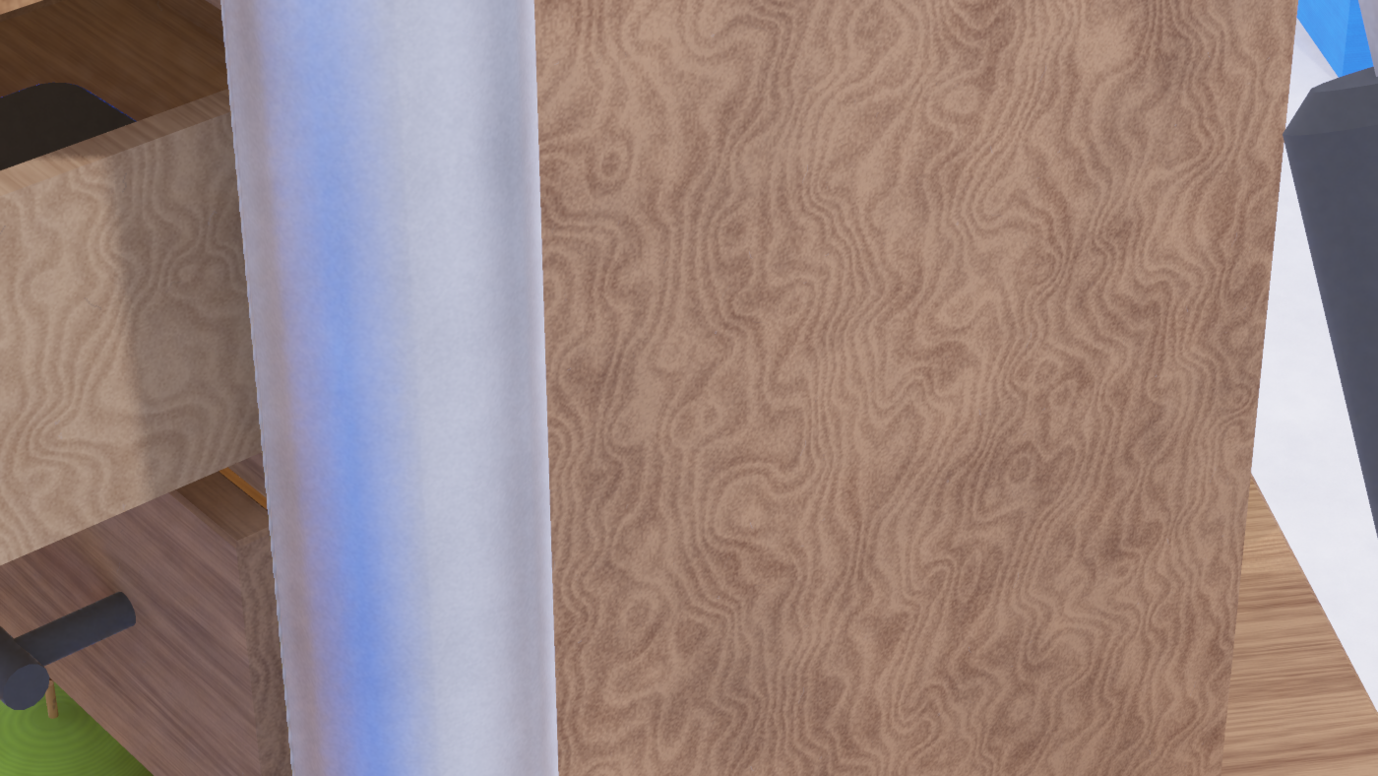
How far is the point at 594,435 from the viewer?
2.151ft

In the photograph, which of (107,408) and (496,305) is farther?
(107,408)

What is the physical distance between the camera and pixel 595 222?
24.79 inches

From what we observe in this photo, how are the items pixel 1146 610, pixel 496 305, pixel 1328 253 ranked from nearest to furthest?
1. pixel 1328 253
2. pixel 496 305
3. pixel 1146 610

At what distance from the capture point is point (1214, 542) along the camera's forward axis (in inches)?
32.41

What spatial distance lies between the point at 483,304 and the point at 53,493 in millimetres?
143

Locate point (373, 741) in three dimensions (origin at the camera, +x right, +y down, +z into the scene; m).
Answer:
(-0.053, 0.059, 0.538)

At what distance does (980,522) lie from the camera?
754 millimetres

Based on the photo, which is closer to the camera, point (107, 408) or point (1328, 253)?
point (1328, 253)

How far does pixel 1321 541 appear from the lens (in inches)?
80.72

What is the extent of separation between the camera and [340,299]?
1.603 ft

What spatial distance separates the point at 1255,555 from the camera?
3.255 feet

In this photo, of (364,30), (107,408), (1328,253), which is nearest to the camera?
(1328,253)

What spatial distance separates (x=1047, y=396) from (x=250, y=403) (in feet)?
0.69

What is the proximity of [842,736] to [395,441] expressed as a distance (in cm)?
27.4

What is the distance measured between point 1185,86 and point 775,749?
0.18m

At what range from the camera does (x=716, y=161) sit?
64.4 centimetres

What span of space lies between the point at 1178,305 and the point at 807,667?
0.13m

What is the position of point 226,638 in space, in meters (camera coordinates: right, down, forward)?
(-0.094, 0.051, 0.656)

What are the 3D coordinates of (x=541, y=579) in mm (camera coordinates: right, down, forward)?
(-25, 32, 539)

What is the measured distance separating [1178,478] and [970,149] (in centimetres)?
14.3

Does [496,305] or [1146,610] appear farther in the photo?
[1146,610]

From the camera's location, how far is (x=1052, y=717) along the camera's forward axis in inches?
31.86
